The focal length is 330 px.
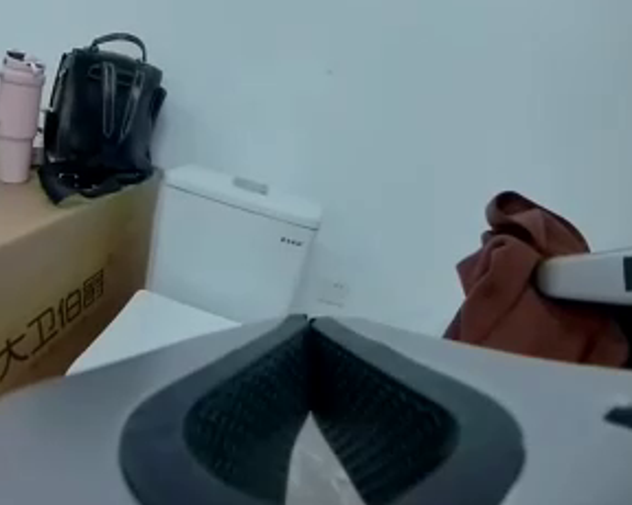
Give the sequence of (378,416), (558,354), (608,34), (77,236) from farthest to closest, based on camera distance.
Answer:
(608,34) > (77,236) > (558,354) > (378,416)

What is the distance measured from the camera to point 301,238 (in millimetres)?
736

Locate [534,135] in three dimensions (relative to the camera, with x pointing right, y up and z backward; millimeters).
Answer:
(659, 317, -841)

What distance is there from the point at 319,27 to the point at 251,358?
35.22 inches

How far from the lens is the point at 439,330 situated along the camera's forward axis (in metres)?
1.09

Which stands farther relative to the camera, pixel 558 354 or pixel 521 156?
pixel 521 156

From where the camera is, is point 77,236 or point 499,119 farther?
point 499,119

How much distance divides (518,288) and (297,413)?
16.8 centimetres

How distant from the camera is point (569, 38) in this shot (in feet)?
2.38

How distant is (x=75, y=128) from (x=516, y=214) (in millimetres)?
802

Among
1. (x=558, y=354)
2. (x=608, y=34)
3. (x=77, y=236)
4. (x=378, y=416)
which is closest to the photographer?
(x=378, y=416)

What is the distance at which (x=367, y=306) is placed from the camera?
105.2 cm

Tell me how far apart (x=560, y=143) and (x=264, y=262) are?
0.94 metres

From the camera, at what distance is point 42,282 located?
0.52m

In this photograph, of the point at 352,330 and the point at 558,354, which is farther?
the point at 558,354

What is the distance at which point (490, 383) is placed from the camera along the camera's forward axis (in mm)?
76

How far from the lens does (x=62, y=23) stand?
27.83 inches

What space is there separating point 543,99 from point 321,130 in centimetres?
68.0

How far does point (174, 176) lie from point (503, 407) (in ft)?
2.43

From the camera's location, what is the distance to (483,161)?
87.1cm

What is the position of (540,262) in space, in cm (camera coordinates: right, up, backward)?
(14.7, -1.3, -19.9)

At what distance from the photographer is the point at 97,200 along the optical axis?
612 millimetres

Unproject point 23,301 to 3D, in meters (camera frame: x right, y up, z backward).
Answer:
(-0.496, -0.115, -0.474)
